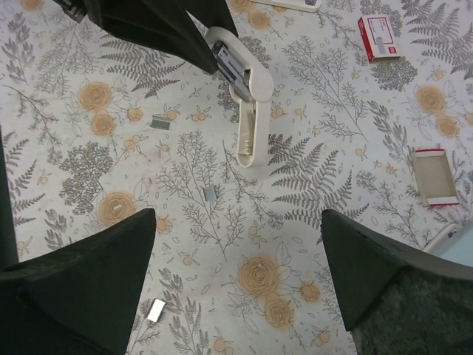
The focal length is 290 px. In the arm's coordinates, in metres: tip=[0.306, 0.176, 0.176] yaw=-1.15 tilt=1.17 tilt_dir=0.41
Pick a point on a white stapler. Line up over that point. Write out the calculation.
White stapler: at (252, 84)
Going straight down, the gripper lands at: (233, 244)
Gap right in the picture: about 0.011 m
Gap up in the picture: about 0.109 m
Picture right, in the arm's axes = (cos(yaw), sin(yaw)) = (cos(-1.15), sin(-1.15)) = (0.408, -0.913)
Picture up, in the arm's axes = (-sin(yaw), cos(yaw)) = (0.913, 0.408)
Move = gap right * picture right + gap up * picture up = 0.011 * (0.408, -0.913) + 0.109 * (0.913, 0.408) = (0.104, 0.034) m
New position = tip + move = (0.306, 0.176) + (0.104, 0.034) = (0.410, 0.210) m
Distance to move = sqrt(0.104^2 + 0.034^2) = 0.109 m
Lined up before the move (within 0.02 m)? 0.109 >= 0.02, so no
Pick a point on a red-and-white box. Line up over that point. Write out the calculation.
Red-and-white box: at (378, 37)
Going straight down, the gripper lands at: (233, 244)
Gap right in the picture: about 0.190 m
Gap up in the picture: about 0.268 m
Picture right, in the arm's axes = (cos(yaw), sin(yaw)) = (cos(-1.15), sin(-1.15)) = (0.408, -0.913)
Picture up, in the arm's axes = (-sin(yaw), cos(yaw)) = (0.913, 0.408)
Move = gap right * picture right + gap up * picture up = 0.190 * (0.408, -0.913) + 0.268 * (0.913, 0.408) = (0.322, -0.064) m
New position = tip + move = (0.306, 0.176) + (0.322, -0.064) = (0.628, 0.112) m
Distance to move = sqrt(0.322^2 + (-0.064)^2) = 0.328 m
Lined up before the move (within 0.02 m)? 0.328 >= 0.02, so no
